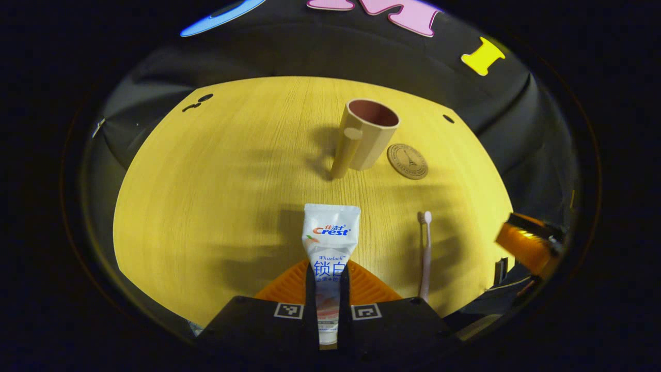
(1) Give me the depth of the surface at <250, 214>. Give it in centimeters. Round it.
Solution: About 20 cm.
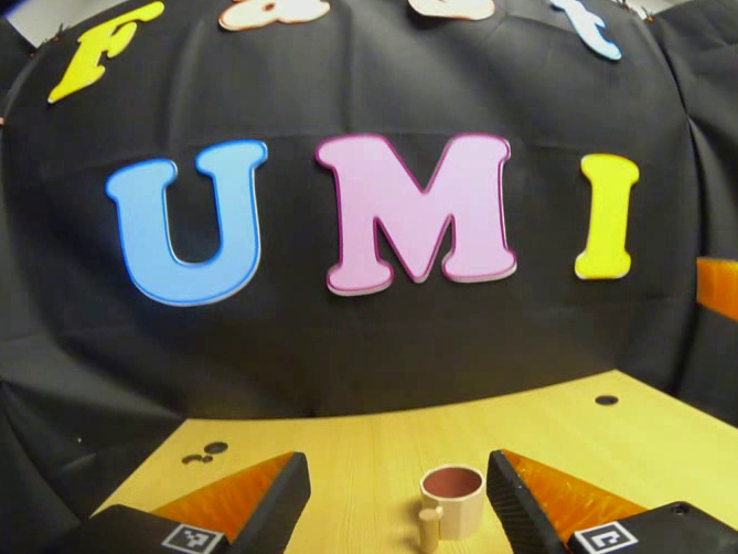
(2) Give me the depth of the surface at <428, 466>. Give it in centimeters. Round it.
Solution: About 50 cm.
